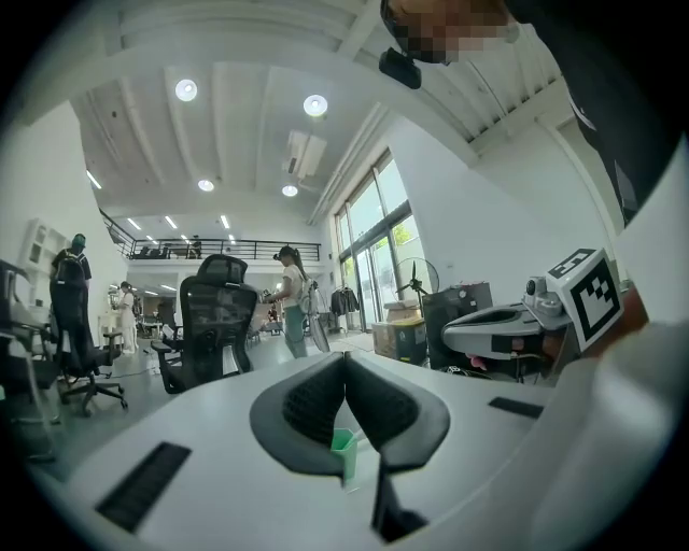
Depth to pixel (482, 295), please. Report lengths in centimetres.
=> It's about 136.3 centimetres away.
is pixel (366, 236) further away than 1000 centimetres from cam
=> no
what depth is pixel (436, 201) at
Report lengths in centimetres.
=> Pixel (436, 201) sits about 255.2 centimetres away.
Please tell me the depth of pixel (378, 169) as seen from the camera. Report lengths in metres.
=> 4.317 metres from the camera.
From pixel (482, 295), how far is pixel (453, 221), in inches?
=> About 58.9 inches, straight-line.
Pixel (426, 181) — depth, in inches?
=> Somewhere near 105.0 inches.
